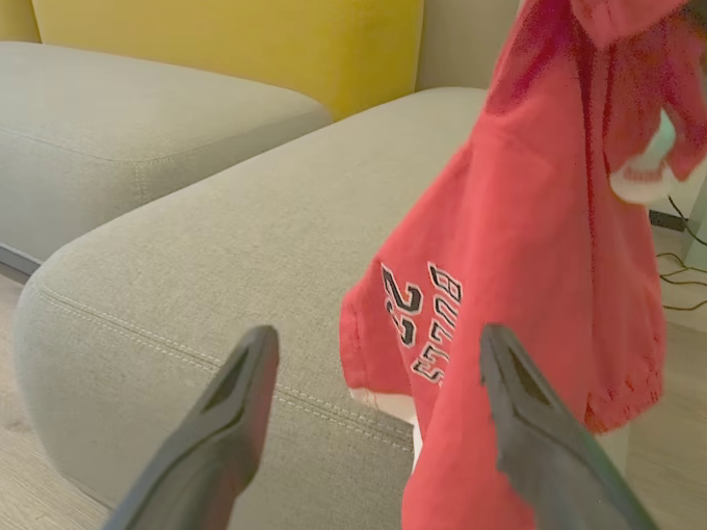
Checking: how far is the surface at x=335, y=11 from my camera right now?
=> 1.067 metres
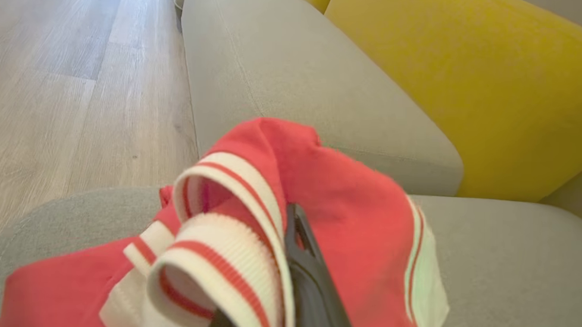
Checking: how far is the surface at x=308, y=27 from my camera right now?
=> 0.903 metres
